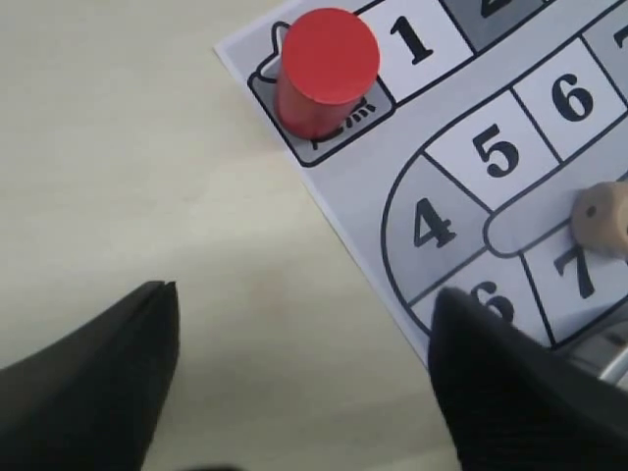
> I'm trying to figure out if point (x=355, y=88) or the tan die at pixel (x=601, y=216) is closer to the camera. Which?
point (x=355, y=88)
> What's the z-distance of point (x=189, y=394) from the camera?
200 mm
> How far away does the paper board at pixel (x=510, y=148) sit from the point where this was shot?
228 mm
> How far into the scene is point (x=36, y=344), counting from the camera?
193 mm
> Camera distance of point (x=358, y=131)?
218 mm
